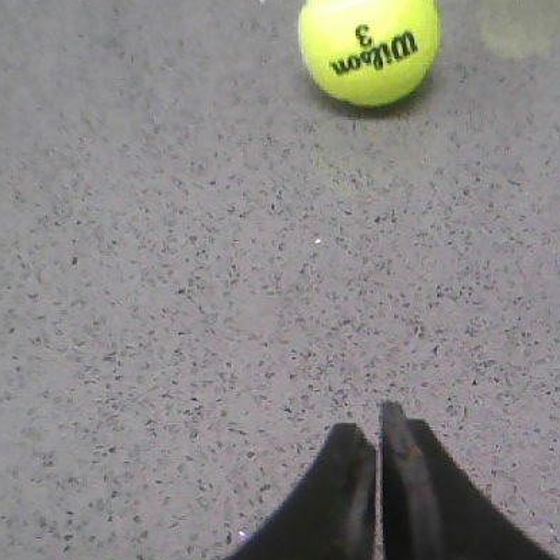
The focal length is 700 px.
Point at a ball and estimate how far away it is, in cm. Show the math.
Location: (367, 47)
Edge pixels: (302, 52), (436, 52)
Size in pixels = 436 - 302 = 134 px
True size ~ 6.4 cm
Depth = focal length * true size / size in pixels = 700 * 6.4 / 134 = 33.4 cm
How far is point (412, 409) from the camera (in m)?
0.25
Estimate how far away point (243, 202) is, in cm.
31.7
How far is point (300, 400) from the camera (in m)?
0.25
